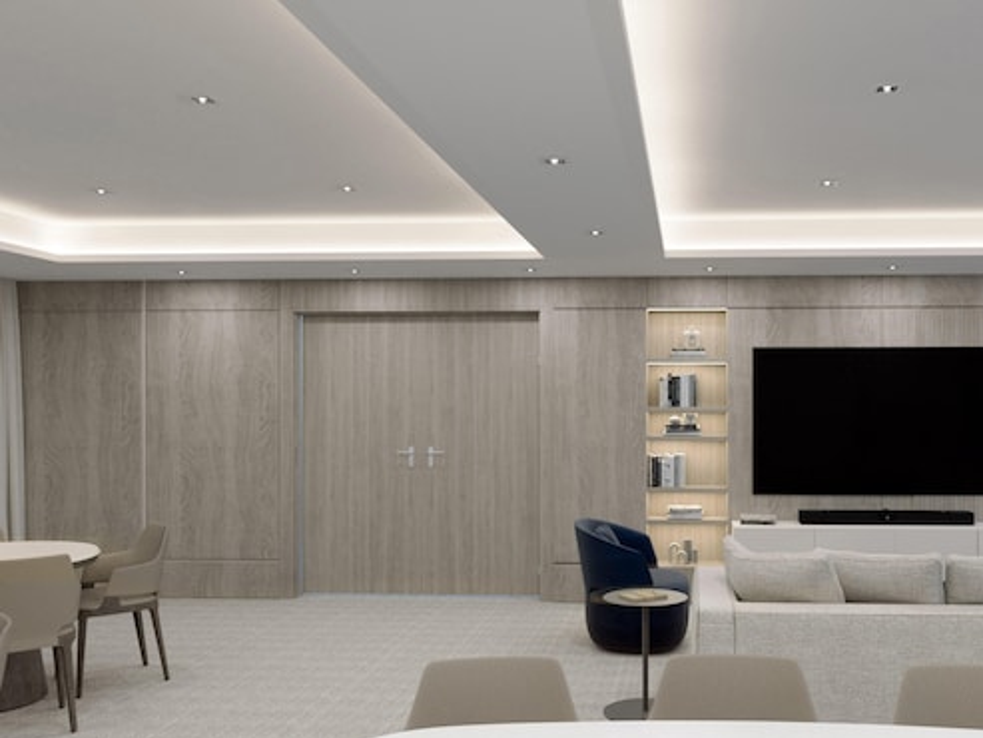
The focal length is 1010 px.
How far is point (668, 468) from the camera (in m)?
8.188
